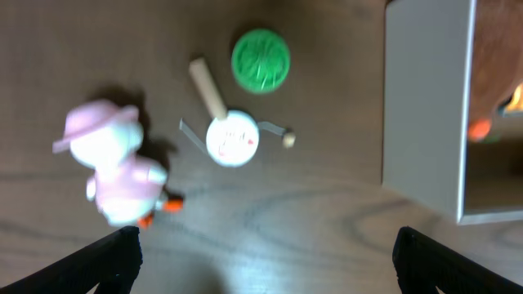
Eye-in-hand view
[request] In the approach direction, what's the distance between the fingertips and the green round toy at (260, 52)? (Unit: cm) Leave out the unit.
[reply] 17.0
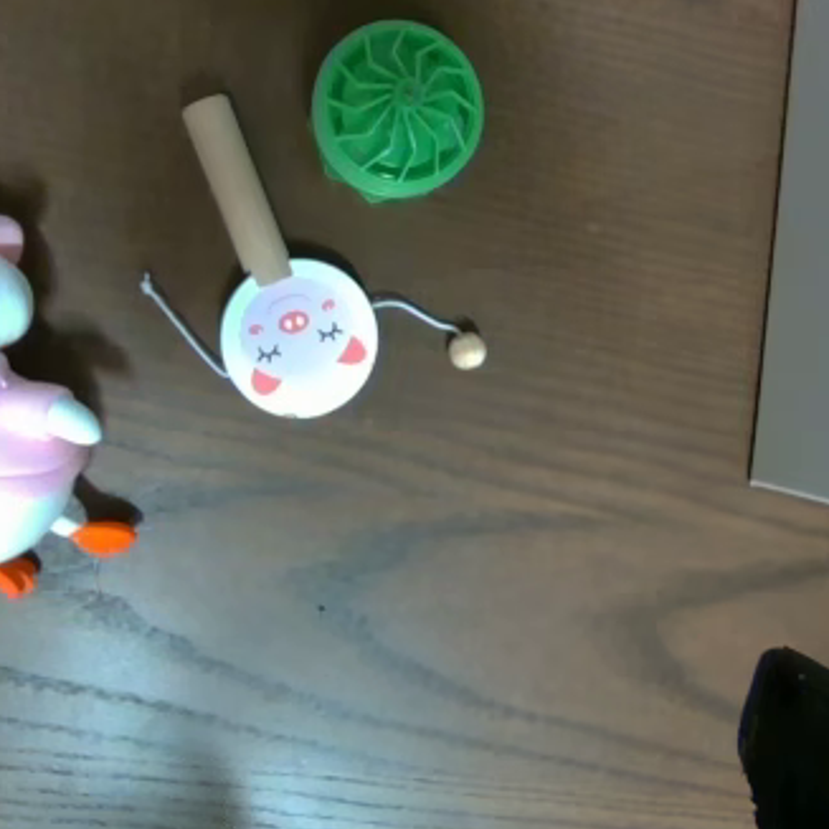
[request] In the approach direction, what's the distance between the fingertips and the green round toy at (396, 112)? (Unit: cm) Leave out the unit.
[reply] 18.1
